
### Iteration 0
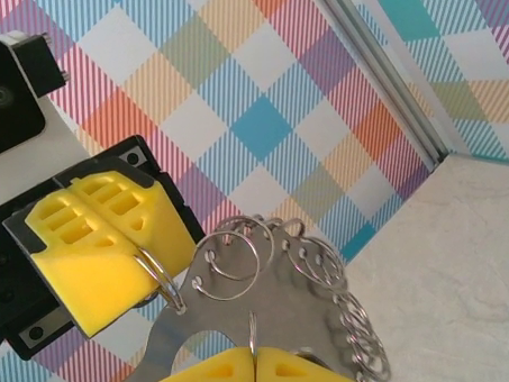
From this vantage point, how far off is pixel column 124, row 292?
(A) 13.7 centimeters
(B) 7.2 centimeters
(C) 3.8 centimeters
A
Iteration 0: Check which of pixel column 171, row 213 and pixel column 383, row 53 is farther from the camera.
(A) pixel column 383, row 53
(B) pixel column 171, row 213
A

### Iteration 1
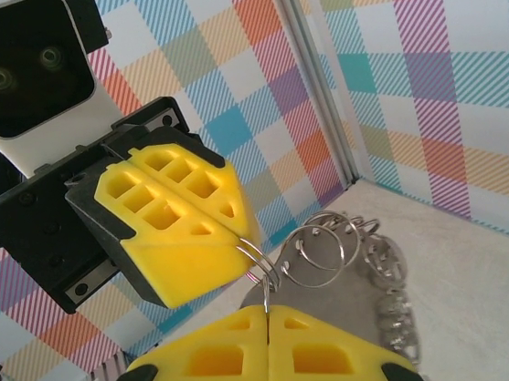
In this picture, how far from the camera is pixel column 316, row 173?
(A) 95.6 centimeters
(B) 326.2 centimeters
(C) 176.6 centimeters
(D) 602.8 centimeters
A
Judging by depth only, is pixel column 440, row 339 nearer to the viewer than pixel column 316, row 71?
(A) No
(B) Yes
B
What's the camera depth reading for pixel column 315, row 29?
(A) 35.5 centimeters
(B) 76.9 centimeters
B
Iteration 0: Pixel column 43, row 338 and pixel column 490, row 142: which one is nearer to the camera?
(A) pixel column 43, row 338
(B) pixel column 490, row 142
A
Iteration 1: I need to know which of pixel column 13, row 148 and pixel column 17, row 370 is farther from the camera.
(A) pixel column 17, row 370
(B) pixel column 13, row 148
A
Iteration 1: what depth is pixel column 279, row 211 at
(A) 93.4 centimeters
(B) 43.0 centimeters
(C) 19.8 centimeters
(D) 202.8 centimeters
A
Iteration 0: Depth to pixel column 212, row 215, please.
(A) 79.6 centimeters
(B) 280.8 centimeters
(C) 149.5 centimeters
A
